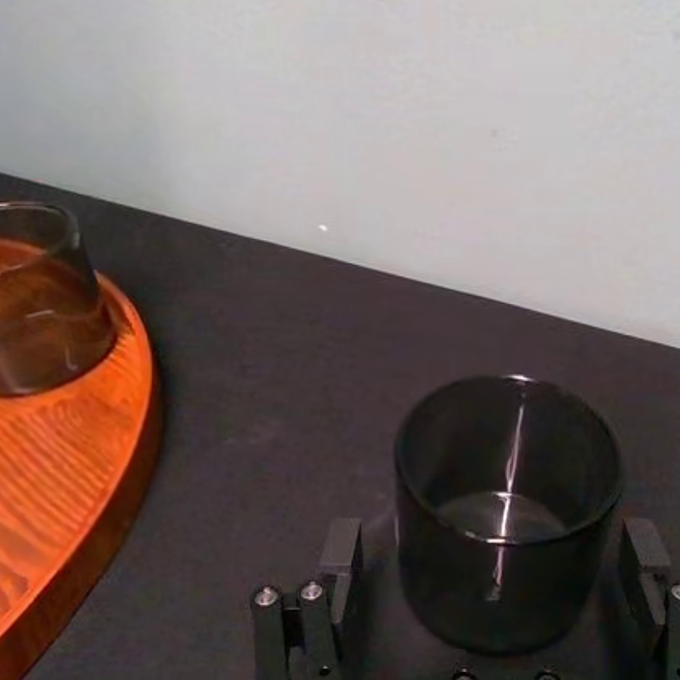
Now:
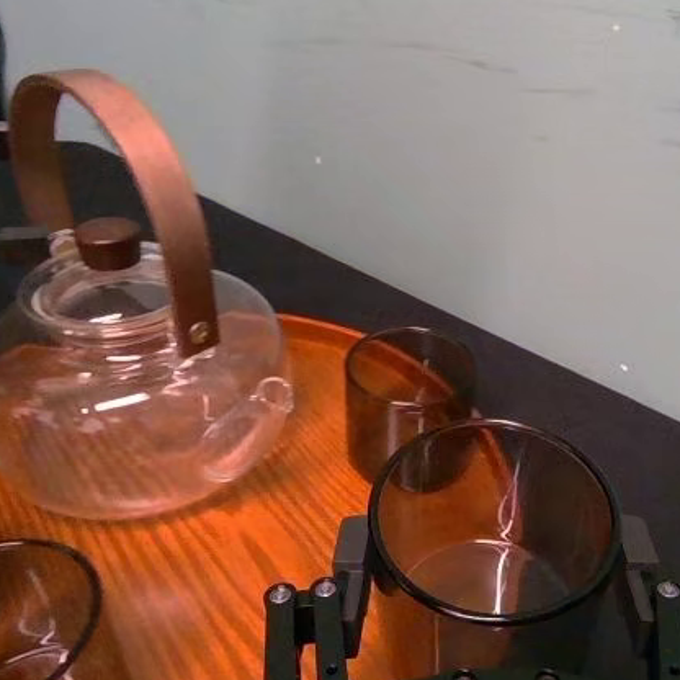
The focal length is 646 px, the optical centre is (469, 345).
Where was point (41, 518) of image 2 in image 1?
out of view
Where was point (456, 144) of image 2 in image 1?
[65, 0]
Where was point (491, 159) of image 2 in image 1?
[107, 12]
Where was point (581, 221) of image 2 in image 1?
[220, 69]
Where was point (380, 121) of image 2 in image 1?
out of view
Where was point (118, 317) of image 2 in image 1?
out of view
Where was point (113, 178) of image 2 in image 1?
out of view
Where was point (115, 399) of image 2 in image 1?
out of view
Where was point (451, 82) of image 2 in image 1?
out of view
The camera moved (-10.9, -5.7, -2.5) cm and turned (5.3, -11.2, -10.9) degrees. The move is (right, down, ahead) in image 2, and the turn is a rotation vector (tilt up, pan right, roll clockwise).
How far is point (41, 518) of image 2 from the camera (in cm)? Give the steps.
Match in image 1: out of view, so can't triangulate
Estimated depth ≈ 29.5 cm
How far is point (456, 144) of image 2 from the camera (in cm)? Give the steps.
Match in image 1: (65, 0)
Lens distortion: small
Without the rotation = (65, 0) rotated by (-5.3, 11.2, 10.9) degrees = (292, 48)
Disparity in x = 292 - 456 = -164 px
Pixels from centre = 292 - 469 = -177 px
Depth = (focal length · move right - pixels from centre · move ahead) / disparity = (646 · (-10.9) - (-177) · (-2.5)) / (-164) = (-7041.4 - 442.5) / (-164) = -7483.9 / (-164) = 45.6 cm
